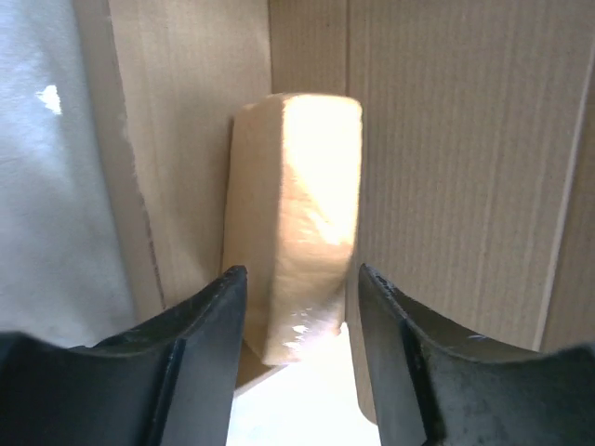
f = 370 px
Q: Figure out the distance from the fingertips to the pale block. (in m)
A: 0.020 metres
